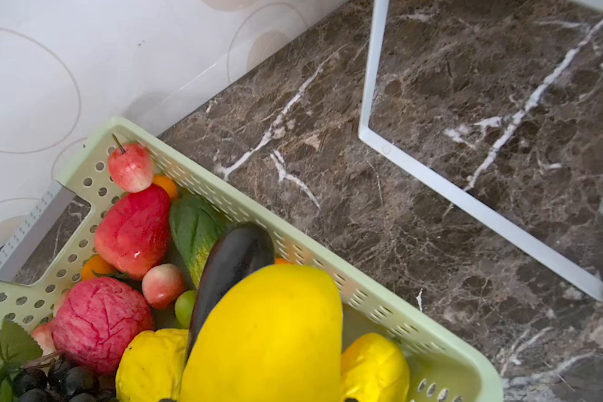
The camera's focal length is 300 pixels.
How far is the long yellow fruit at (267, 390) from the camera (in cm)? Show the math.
Actual span ~ 4.3 cm
Opposite edges: (181, 390), (339, 390)
Span in the image = 339 - 181 = 158 px
Depth = focal length * actual span / span in the image = 300 * 4.3 / 158 = 8.2 cm
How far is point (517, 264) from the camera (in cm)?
22.1
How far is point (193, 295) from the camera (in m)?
0.24
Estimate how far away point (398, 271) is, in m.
0.24
